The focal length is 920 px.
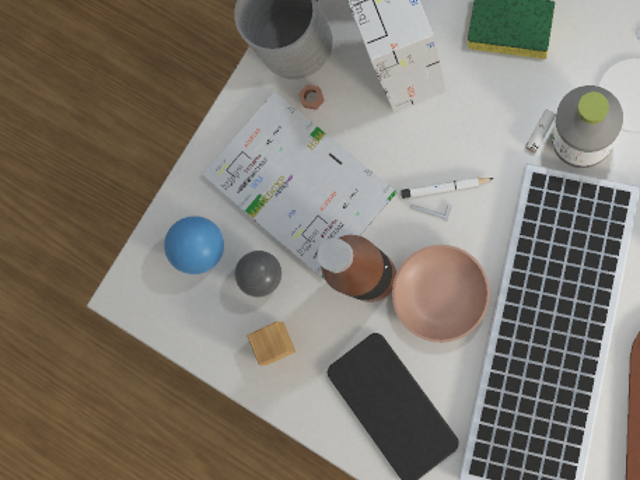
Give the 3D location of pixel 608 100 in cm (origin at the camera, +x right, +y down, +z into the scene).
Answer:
(29.6, -14.4, 91.3)

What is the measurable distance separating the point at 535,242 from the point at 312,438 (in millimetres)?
332

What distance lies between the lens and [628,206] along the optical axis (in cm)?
99.1

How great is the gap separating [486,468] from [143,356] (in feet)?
2.97

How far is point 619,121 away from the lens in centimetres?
91.8

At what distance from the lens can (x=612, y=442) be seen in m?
0.98

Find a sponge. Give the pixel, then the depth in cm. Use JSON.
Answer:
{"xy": [510, 24], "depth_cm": 102.4}

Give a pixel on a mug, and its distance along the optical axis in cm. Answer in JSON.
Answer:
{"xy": [283, 21], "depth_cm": 110.9}

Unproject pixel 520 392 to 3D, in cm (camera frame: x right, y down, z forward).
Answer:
(21.8, 16.7, 99.1)

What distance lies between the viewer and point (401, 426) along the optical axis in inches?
40.08

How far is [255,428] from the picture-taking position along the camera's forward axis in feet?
5.52

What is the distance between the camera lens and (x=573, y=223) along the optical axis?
100.1 centimetres

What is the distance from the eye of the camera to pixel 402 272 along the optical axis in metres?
1.03

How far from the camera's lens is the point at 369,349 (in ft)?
3.40
